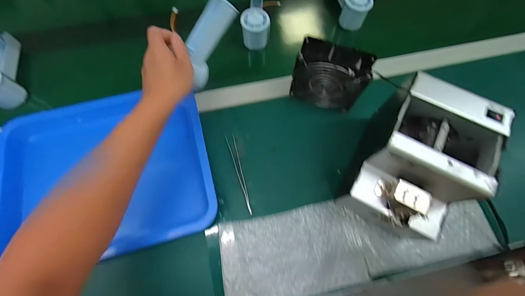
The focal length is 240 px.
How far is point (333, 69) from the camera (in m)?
0.379
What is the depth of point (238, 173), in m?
0.403
